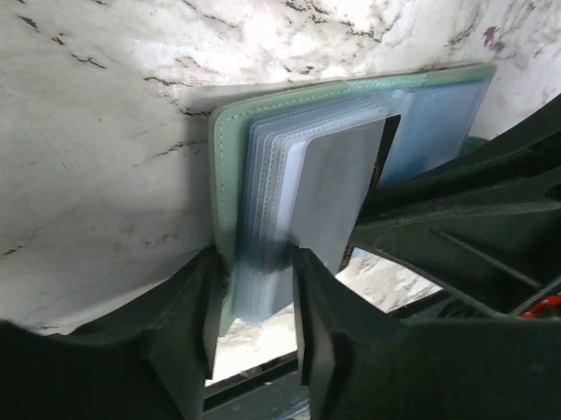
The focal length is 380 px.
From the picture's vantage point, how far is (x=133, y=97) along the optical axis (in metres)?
0.10

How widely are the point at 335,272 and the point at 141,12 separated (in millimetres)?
139

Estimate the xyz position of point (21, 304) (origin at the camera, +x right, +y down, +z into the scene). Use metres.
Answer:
(-0.078, 0.028, 0.113)

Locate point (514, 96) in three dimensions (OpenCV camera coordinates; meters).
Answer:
(0.143, -0.070, 0.234)

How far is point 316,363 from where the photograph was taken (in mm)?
91

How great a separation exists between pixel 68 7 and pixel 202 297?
0.08 m

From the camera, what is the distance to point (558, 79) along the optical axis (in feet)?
0.86

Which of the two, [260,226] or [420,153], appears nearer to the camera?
[260,226]

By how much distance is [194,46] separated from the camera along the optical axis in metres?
0.10

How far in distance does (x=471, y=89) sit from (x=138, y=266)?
6.58 inches

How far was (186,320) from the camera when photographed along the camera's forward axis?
0.09 m

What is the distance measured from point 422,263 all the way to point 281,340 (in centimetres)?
10.4

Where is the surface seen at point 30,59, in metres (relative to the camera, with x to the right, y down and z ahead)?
(-0.054, -0.033, 0.081)

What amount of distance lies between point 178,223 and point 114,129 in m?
0.04

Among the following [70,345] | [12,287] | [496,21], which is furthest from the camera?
[496,21]

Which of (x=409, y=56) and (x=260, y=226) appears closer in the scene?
(x=260, y=226)

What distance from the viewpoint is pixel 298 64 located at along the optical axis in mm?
124

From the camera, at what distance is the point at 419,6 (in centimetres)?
14.2

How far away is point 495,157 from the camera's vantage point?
0.16 meters

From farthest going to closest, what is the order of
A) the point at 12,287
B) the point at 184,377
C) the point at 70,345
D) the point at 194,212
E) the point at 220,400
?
1. the point at 220,400
2. the point at 194,212
3. the point at 12,287
4. the point at 184,377
5. the point at 70,345

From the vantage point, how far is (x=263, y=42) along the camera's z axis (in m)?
0.11

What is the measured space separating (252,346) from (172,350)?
5.78 inches

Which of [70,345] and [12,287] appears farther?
[12,287]
